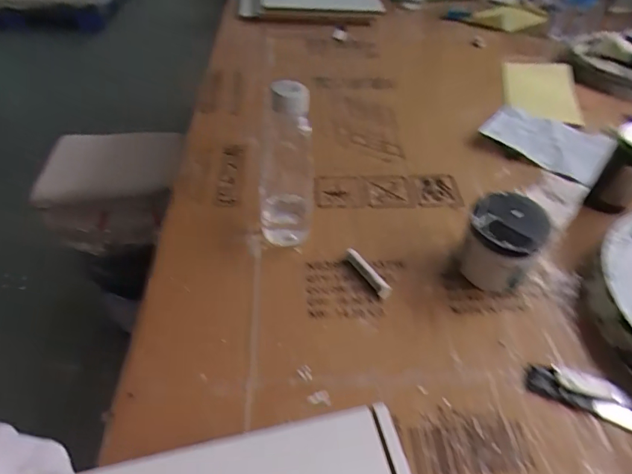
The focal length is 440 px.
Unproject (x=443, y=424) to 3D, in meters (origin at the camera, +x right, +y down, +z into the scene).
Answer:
(0.110, 0.162, 0.372)

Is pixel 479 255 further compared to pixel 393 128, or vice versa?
pixel 393 128

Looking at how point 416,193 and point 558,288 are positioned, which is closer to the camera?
point 558,288

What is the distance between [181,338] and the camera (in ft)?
1.35

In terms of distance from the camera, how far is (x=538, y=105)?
0.77 m

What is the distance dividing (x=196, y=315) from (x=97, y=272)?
25.31 inches

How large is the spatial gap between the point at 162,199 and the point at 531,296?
0.68 m

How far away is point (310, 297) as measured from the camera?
458 millimetres

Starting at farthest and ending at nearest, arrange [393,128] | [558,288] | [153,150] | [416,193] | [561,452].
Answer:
[153,150], [393,128], [416,193], [558,288], [561,452]

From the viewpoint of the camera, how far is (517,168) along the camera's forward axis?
636mm

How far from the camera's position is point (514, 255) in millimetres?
428

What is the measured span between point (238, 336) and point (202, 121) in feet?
1.27

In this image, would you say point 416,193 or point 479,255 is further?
point 416,193

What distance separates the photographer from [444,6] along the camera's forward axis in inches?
37.95

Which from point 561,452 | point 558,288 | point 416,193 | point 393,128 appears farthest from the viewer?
point 393,128

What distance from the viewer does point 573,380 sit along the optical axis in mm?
385

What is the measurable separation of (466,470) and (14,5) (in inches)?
83.37

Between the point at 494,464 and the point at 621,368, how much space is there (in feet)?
0.56

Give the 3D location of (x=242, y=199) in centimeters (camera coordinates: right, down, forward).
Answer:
(-9.1, -4.7, 54.7)

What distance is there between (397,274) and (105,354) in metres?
1.13

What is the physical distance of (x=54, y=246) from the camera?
1.24 metres

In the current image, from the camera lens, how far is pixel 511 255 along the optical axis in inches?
16.87

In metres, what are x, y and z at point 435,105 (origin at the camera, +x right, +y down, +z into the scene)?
(0.191, -0.210, 0.685)
